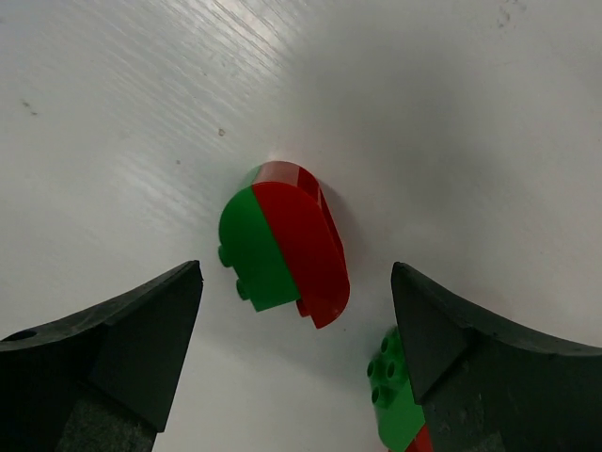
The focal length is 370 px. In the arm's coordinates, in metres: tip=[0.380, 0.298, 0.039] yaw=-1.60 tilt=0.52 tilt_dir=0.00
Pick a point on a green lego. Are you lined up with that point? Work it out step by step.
Green lego: pixel (249, 250)
Spot straight below the gripper: (294, 270)
Gap right in the image ≈ -0.015 m
Gap up in the image ≈ 0.015 m
Image right, in the arm's axes = (cos(yaw), sin(yaw)) = (cos(-1.60), sin(-1.60)) = (-0.029, -1.000)
Image up, in the arm's axes = (-sin(yaw), cos(yaw)) = (1.000, -0.029)
Move = gap right · image right + gap up · image up = -0.015 · (-0.029, -1.000) + 0.015 · (1.000, -0.029) = (0.015, 0.015) m
New position = tip + move = (0.380, 0.298) + (0.015, 0.015) = (0.395, 0.313) m
Distance to move = √(0.015² + 0.015²) = 0.021 m
Lined up (within 0.02 m)? 0.021 ≥ 0.02, so no
